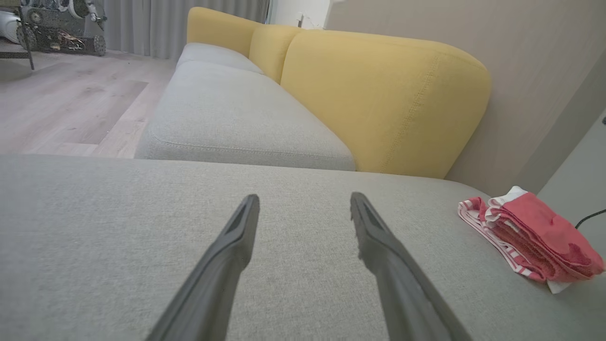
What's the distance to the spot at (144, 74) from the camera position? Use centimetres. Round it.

210 centimetres

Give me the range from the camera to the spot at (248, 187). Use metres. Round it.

0.33 metres

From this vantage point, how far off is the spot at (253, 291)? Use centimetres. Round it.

19 centimetres

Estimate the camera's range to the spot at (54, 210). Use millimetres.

214 millimetres

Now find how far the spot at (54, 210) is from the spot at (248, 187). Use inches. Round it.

8 inches

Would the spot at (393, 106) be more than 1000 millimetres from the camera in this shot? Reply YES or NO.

NO

